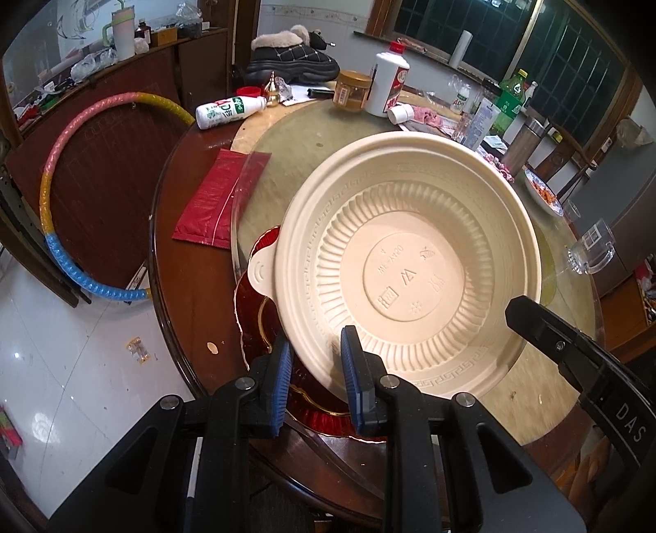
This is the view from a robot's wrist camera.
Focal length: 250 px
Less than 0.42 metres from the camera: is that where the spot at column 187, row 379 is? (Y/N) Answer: Y
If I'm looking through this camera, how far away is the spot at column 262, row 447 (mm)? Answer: 186 millimetres
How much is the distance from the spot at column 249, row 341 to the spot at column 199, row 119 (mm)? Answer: 425 millimetres
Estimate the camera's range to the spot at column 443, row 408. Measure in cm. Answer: 6.6 centimetres
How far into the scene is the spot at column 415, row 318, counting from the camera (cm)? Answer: 14.5 centimetres
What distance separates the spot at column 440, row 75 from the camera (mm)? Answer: 1115 millimetres
